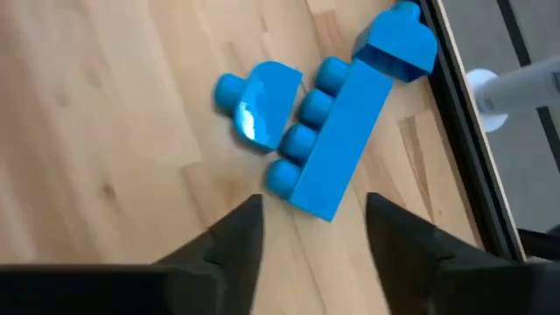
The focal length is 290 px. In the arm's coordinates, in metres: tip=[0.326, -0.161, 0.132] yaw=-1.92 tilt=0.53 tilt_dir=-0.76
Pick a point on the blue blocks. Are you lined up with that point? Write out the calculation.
Blue blocks: at (337, 131)
Spot straight below the gripper: (261, 200)
Gap right in the picture: about 0.054 m
Gap up in the picture: about 0.054 m
Picture right, in the arm's axes = (cos(yaw), sin(yaw)) = (cos(-1.92), sin(-1.92)) = (-0.342, -0.940)
Picture up, in the arm's axes = (-sin(yaw), cos(yaw)) = (0.940, -0.342)
Move = gap right * picture right + gap up * picture up = 0.054 * (-0.342, -0.940) + 0.054 * (0.940, -0.342) = (0.032, -0.069) m
Goal = tip + move = (0.326, -0.161) + (0.032, -0.069) = (0.358, -0.230) m
Length of the move = sqrt(0.032^2 + (-0.069)^2) = 0.076 m
Lined up (within 0.02 m)? 0.076 >= 0.02, so no
